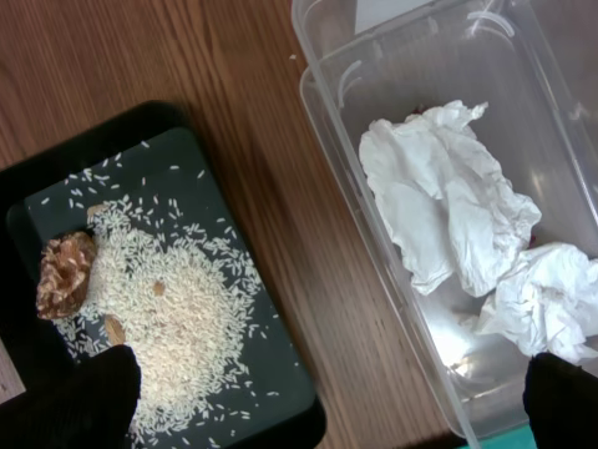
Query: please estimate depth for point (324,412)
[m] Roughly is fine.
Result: 0.32 metres.
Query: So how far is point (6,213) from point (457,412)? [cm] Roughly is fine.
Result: Approximately 36 centimetres.
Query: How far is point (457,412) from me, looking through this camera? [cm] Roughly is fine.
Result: It's roughly 23 centimetres from the lens.
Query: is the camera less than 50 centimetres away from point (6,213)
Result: yes
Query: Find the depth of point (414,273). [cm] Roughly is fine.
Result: Somewhere near 30 centimetres.
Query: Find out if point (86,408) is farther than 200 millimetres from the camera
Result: no
